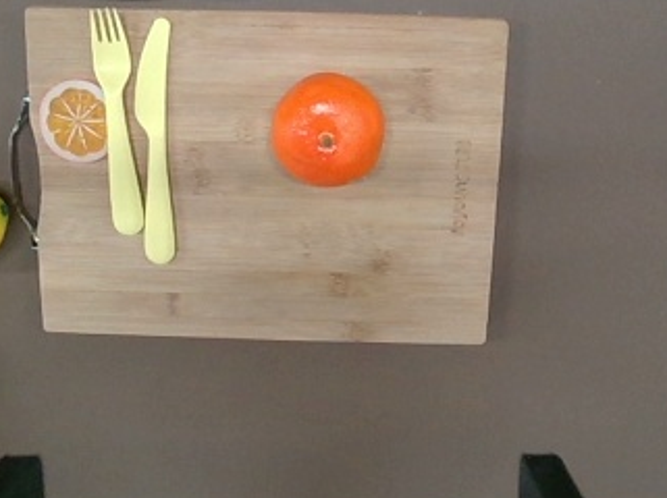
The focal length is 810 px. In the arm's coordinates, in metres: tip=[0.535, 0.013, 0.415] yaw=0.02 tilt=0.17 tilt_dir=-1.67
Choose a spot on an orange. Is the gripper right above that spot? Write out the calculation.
Orange: pixel (331, 117)
Spot straight below the gripper: (328, 127)
Error right in the picture ≈ 0.002 m
Error up in the picture ≈ 0.006 m
Picture right, in the arm's axes = (cos(yaw), sin(yaw)) = (cos(0.02), sin(0.02)) = (1.000, 0.020)
Picture up, in the arm's axes = (-sin(yaw), cos(yaw)) = (-0.020, 1.000)
Move = error right × picture right + error up × picture up = 0.002 × (1.000, 0.020) + 0.006 × (-0.020, 1.000) = (0.002, 0.006) m
Goal = tip + move = (0.535, 0.013) + (0.002, 0.006) = (0.537, 0.019) m
Distance to move = √(0.002² + 0.006²) = 0.006 m
Lined up (within 0.02 m)? 0.006 < 0.02, so yes
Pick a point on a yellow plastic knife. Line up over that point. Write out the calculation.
Yellow plastic knife: pixel (150, 86)
Spot straight below the gripper: (328, 127)
Error right in the picture ≈ -0.124 m
Error up in the picture ≈ 0.020 m
Picture right, in the arm's axes = (cos(yaw), sin(yaw)) = (cos(0.02), sin(0.02)) = (1.000, 0.020)
Picture up, in the arm's axes = (-sin(yaw), cos(yaw)) = (-0.020, 1.000)
Move = error right × picture right + error up × picture up = -0.124 × (1.000, 0.020) + 0.020 × (-0.020, 1.000) = (-0.124, 0.018) m
Goal = tip + move = (0.535, 0.013) + (-0.124, 0.018) = (0.411, 0.031) m
Distance to move = √((-0.124)² + 0.018²) = 0.125 m
Lined up before the move (within 0.02 m)? 0.125 ≥ 0.02, so no
